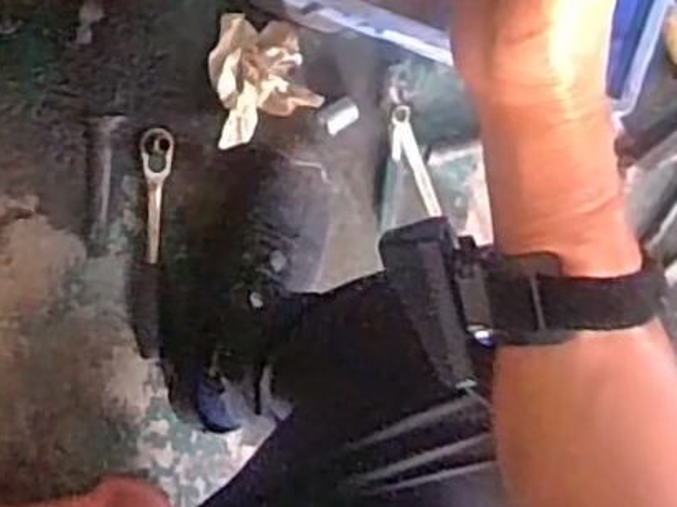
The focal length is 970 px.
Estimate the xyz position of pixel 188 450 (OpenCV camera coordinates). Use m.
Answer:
(-0.135, 0.170, 0.857)

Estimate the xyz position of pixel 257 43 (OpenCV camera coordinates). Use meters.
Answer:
(-0.070, -0.178, 0.816)

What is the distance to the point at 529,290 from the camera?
40.0 cm

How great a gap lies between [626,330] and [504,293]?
0.045m

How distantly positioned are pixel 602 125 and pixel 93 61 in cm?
52.2

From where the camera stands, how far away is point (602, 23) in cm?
35.5

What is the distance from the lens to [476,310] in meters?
0.437

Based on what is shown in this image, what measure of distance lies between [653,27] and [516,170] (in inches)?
19.74

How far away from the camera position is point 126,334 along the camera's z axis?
0.821 m

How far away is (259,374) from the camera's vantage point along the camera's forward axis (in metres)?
0.687

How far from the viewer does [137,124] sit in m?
0.796

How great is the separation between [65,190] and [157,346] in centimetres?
15.6

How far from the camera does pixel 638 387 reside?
1.317 ft

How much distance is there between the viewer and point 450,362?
450 mm

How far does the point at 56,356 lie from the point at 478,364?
47.2 centimetres

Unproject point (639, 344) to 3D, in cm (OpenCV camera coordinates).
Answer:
(10.9, 3.3, 40.2)

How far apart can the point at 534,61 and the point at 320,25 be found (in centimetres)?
51.9

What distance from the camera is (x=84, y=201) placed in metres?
0.799
